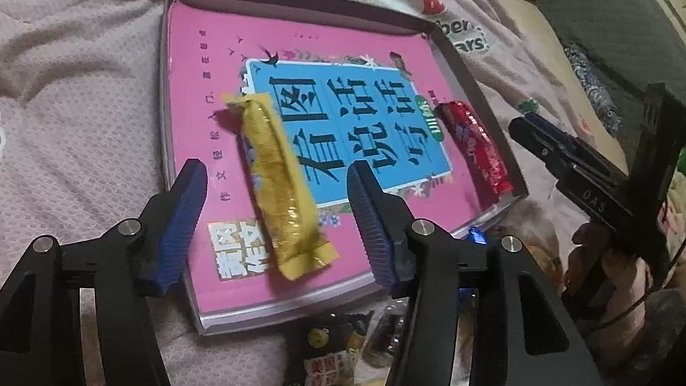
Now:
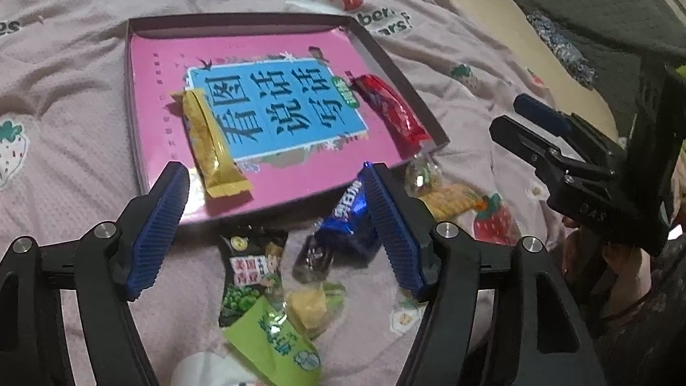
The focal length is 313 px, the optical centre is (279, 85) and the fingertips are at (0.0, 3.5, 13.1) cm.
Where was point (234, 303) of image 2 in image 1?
out of view
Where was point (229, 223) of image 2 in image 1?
[311, 315]
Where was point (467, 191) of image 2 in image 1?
[540, 252]
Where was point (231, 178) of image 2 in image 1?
[312, 245]
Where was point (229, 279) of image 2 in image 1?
[295, 377]
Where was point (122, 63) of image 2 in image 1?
[154, 38]
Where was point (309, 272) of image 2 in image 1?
[387, 359]
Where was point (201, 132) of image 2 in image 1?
[272, 170]
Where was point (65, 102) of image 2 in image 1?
[63, 87]
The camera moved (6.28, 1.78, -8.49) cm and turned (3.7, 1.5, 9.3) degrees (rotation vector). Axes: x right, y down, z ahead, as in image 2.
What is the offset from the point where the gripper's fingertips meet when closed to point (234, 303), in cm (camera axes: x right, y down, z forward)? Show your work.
In image 1: out of view, so can't triangulate
Estimated depth ≈ 16.7 cm
Right of the camera ≈ -2.9 cm
Down from the camera ≈ 14.3 cm
Offset = (right, down, depth) − fingertips = (-2.9, 14.3, 16.7) − (0.0, 3.5, 13.1) = (-2.9, 10.8, 3.6) cm
Would closing now pinch that exact spot? no
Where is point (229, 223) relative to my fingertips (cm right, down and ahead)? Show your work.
In image 1: (311, 315)
Lens distortion: too large to triangulate
Estimated depth ≈ 19.9 cm
Right of the camera ≈ -3.4 cm
Down from the camera ≈ 9.6 cm
Offset = (right, down, depth) − fingertips = (-3.4, 9.6, 19.9) − (0.0, 3.5, 13.1) = (-3.4, 6.1, 6.8) cm
Would closing now pinch that exact spot? no
